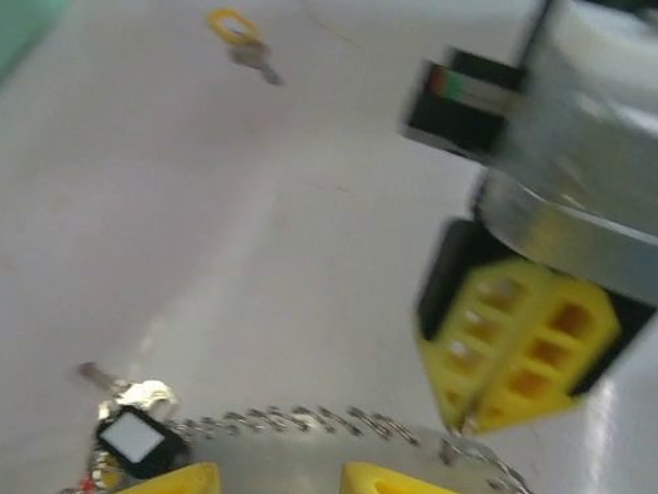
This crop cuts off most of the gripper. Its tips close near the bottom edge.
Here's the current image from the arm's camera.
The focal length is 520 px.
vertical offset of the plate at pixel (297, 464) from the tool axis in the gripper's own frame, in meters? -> Down: 0.080 meters.
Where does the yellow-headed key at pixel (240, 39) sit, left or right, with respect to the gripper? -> Left.
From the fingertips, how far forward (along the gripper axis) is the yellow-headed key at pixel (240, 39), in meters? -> About 0.349 meters.
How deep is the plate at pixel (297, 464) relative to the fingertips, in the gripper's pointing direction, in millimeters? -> About 91 millimeters.
